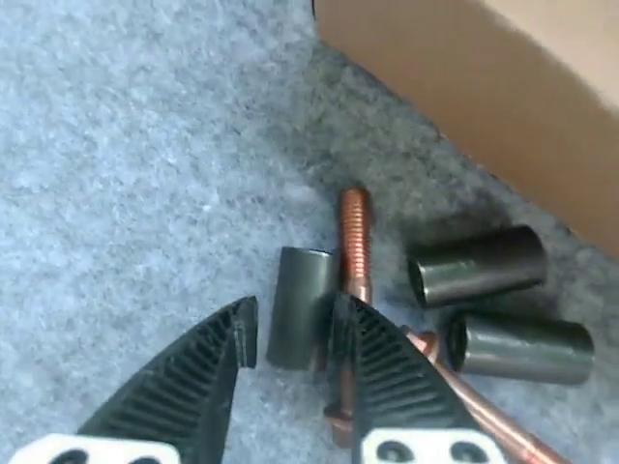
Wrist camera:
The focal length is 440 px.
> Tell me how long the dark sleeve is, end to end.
3.5 centimeters
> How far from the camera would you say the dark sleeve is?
12.8 centimeters
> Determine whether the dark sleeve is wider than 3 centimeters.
No
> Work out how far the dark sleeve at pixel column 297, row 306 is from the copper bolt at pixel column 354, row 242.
2.6 centimeters
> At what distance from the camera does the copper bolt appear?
13.4 centimeters
